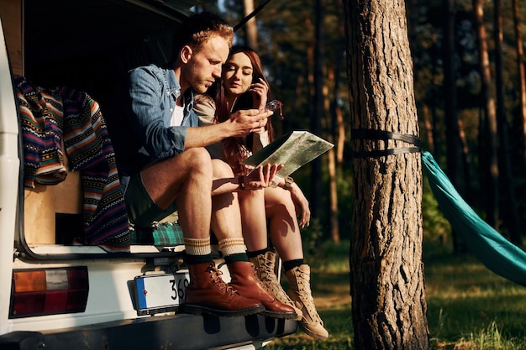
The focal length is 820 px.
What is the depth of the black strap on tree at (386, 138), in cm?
447.3
